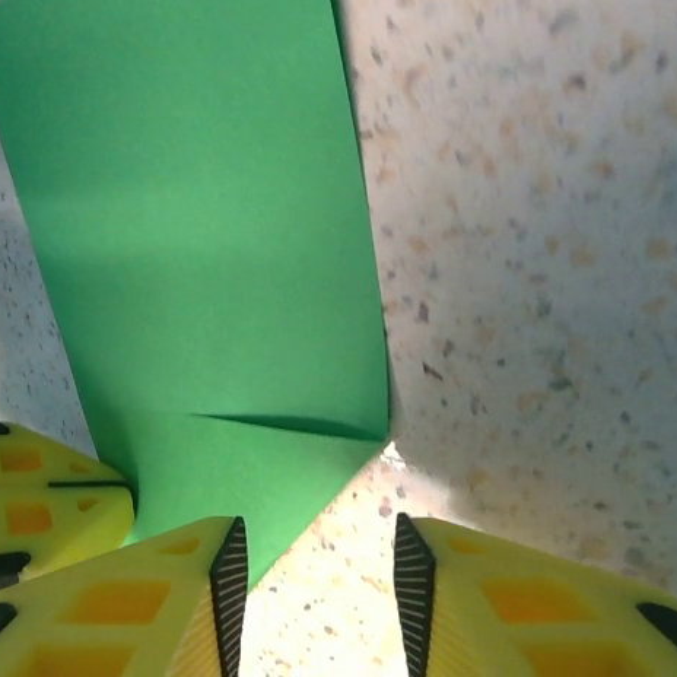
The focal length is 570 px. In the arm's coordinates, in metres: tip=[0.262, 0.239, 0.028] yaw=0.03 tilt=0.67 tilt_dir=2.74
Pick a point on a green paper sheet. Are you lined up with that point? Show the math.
Green paper sheet: pixel (172, 115)
Going straight down, the gripper lands at: (383, 495)
Error right in the picture ≈ -0.051 m
Error up in the picture ≈ 0.075 m
Picture right, in the arm's axes = (cos(yaw), sin(yaw)) = (cos(0.03), sin(0.03)) = (1.000, 0.030)
Picture up, in the arm's axes = (-sin(yaw), cos(yaw)) = (-0.030, 1.000)
Move = error right × picture right + error up × picture up = -0.051 × (1.000, 0.030) + 0.075 × (-0.030, 1.000) = (-0.053, 0.073) m
Goal = tip + move = (0.262, 0.239) + (-0.053, 0.073) = (0.209, 0.312) m
Length of the move = √((-0.053)² + 0.073²) = 0.090 m
Lined up (within 0.02 m)? 0.090 ≥ 0.02, so no
